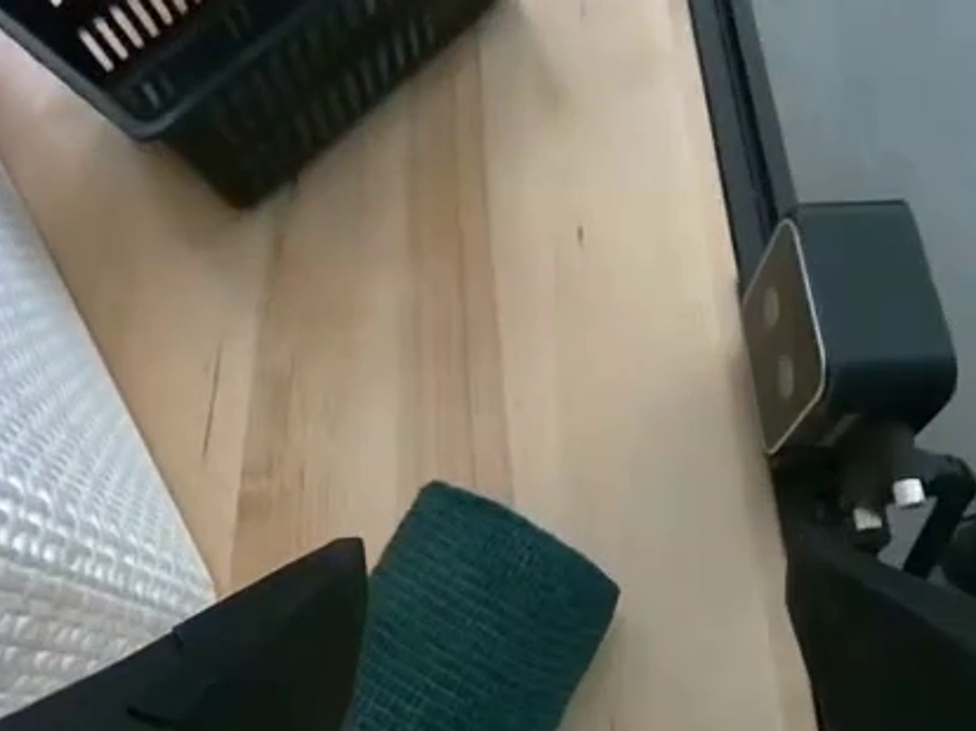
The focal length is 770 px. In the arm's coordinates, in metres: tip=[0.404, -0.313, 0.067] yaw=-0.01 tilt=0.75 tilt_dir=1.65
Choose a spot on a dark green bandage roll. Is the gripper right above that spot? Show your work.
Dark green bandage roll: pixel (491, 602)
Going straight down, the gripper lands at: (585, 625)
Gap right in the picture ≈ -0.019 m
Gap up in the picture ≈ 0.004 m
Picture right, in the arm's axes = (cos(yaw), sin(yaw)) = (cos(-0.01), sin(-0.01)) = (1.000, -0.010)
Picture up, in the arm's axes = (-sin(yaw), cos(yaw)) = (0.010, 1.000)
Move = gap right * picture right + gap up * picture up = -0.019 * (1.000, -0.010) + 0.004 * (0.010, 1.000) = (-0.019, 0.004) m
Goal = tip + move = (0.404, -0.313) + (-0.019, 0.004) = (0.385, -0.309) m
Length of the move = sqrt((-0.019)^2 + 0.004^2) = 0.019 m
Lined up (within 0.02 m)? 0.019 < 0.02, so yes
